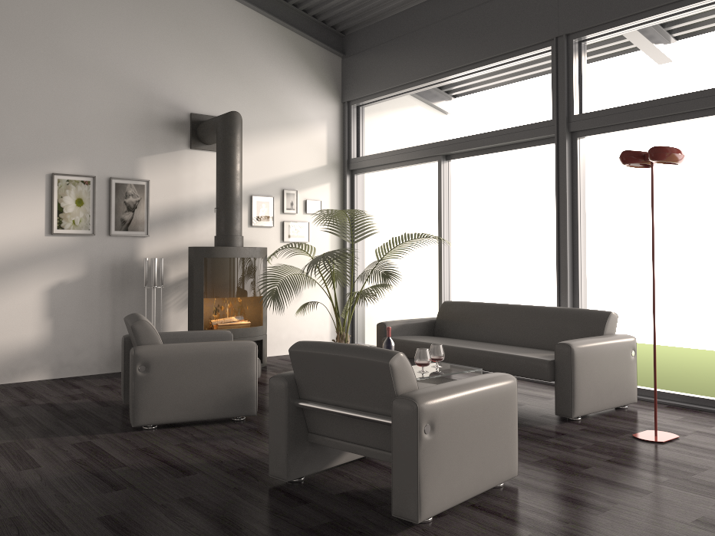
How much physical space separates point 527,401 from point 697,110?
8.38 ft

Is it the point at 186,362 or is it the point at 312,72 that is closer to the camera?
the point at 186,362

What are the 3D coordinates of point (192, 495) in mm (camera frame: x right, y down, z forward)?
(-772, 1068, 3245)

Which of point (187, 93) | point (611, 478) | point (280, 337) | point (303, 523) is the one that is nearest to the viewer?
point (303, 523)

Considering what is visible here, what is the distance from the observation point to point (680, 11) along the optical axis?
514 centimetres

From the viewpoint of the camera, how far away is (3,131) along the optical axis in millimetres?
6119

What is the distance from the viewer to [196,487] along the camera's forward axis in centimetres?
336

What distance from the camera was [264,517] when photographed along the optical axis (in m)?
2.97

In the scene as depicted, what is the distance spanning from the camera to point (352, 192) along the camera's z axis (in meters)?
8.42

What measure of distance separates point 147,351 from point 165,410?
0.41m

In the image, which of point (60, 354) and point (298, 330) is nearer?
point (60, 354)

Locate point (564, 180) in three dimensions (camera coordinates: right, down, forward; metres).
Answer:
(1.81, -0.76, 5.90)

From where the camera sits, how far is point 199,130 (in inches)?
283

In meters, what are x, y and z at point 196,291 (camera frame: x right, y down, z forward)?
(-1.56, 0.22, 6.63)

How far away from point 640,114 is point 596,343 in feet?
6.33

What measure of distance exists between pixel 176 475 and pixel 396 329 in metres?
3.00

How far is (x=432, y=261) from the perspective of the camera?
9412 millimetres

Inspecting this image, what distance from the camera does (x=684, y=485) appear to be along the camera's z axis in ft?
11.0

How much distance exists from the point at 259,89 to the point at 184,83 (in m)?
0.91

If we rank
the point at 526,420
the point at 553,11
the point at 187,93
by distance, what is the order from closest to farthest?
the point at 526,420, the point at 553,11, the point at 187,93

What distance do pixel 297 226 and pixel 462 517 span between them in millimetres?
5439

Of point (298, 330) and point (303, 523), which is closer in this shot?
point (303, 523)

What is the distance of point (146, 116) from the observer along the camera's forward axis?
6.92m
